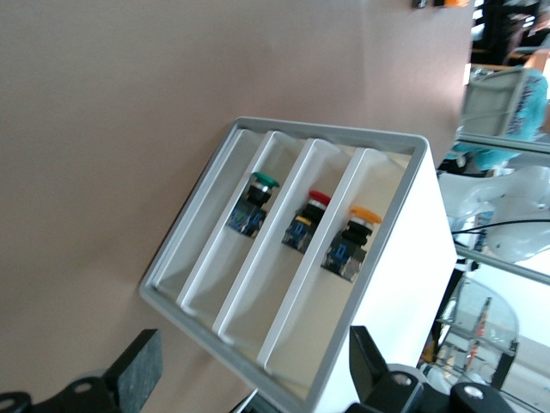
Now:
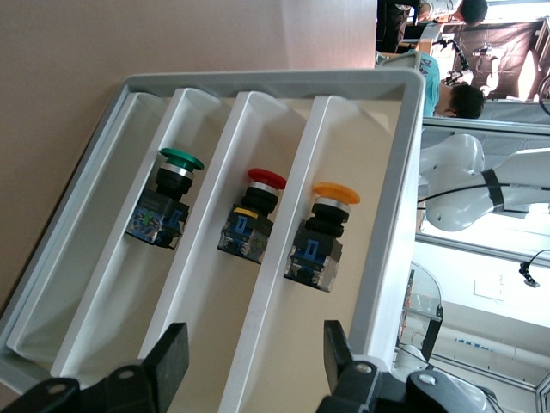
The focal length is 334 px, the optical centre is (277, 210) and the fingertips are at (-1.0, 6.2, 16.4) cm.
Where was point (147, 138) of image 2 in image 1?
[246, 162]
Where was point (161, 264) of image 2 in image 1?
[245, 247]
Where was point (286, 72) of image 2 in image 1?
[341, 128]
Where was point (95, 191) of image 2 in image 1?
[209, 194]
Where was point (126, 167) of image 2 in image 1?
[230, 180]
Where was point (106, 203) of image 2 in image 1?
[215, 203]
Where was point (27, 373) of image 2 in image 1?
[163, 300]
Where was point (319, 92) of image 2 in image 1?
[360, 144]
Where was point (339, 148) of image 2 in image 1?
[372, 183]
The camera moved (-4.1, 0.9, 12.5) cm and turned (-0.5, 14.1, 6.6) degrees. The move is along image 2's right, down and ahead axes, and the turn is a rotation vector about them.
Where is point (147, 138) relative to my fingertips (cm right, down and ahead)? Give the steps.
In image 1: (246, 162)
Lens distortion: small
With the camera's turn undone = (246, 162) rotated by (0.5, -14.1, -6.6) degrees = (153, 165)
Parallax in y = 165 - 138 = 27 px
Pixels from centre = 165 - 210 = -45 px
Depth = (focal length * move down - pixels from centre * move ahead) / parallax = (334 * 0.9 - (-45) * 12.5) / 27 = (300.6 - (-562.5)) / 27 = 863.1 / 27 = 32.0 cm
Right of the camera = (x - centre x) * depth / focal length = (147 - 277) * 32.0 / 334 = -12.5 cm
Down from the camera = (y - centre y) * depth / focal length = (138 - 210) * 32.0 / 334 = -6.9 cm
Offset = (right, down, depth) - fingertips = (-12.5, -6.9, 32.0) - (-1.0, 6.2, 16.4) = (-11.5, -13.1, 15.6) cm
Would the fingertips close on that exact spot? no
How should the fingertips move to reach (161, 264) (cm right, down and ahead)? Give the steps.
In image 1: (245, 247)
Lens distortion: small
With the camera's turn undone = (245, 247) rotated by (0.5, -14.1, -6.6) degrees = (163, 255)
Parallax in y = 255 - 264 = -9 px, too small to triangulate
Depth ≈ 27.5 cm
Right of the camera = (x - centre x) * depth / focal length = (161 - 277) * 27.5 / 334 = -9.6 cm
Down from the camera = (y - centre y) * depth / focal length = (264 - 210) * 27.5 / 334 = 4.4 cm
Offset = (right, down, depth) - fingertips = (-9.6, 4.4, 27.5) - (-1.0, 6.2, 16.4) = (-8.6, -1.8, 11.1) cm
Would the fingertips close on that exact spot? no
